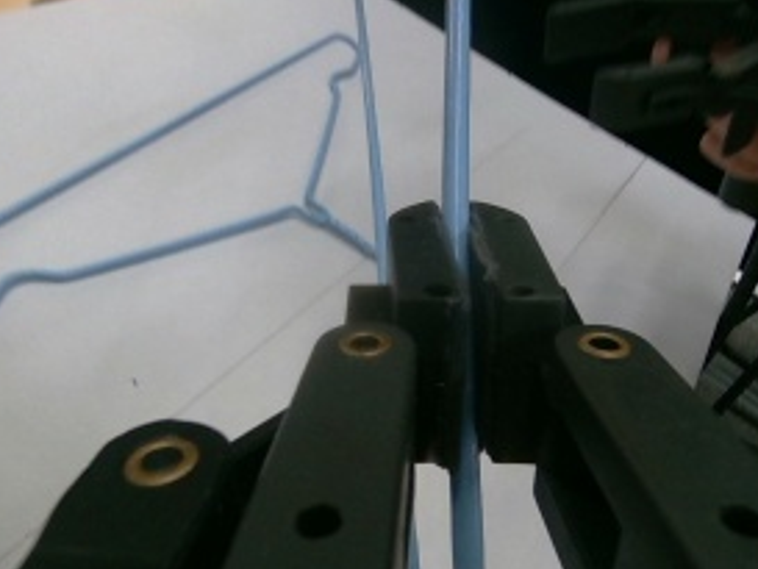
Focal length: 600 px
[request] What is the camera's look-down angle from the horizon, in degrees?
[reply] ~47 degrees
